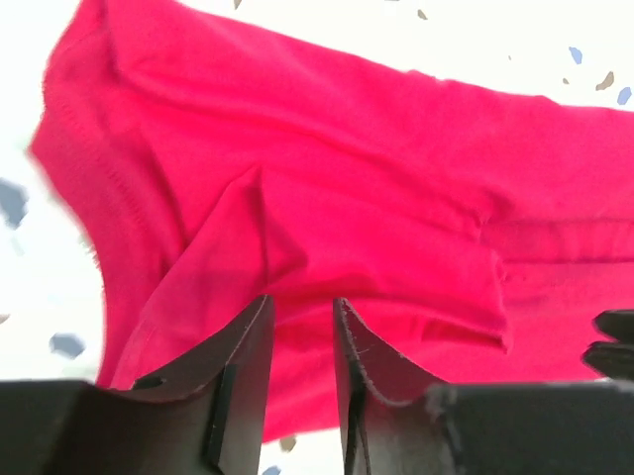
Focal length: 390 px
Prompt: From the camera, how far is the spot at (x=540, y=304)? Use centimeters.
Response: 27.4 centimeters

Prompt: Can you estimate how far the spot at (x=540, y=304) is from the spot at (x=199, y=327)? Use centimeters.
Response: 23.2 centimeters

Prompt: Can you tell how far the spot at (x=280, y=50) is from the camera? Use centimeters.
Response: 18.8 centimeters

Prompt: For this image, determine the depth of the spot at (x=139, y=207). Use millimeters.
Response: 180 millimeters

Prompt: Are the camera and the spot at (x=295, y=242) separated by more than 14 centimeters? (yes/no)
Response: yes

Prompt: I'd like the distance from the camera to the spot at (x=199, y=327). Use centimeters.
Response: 19.3 centimeters

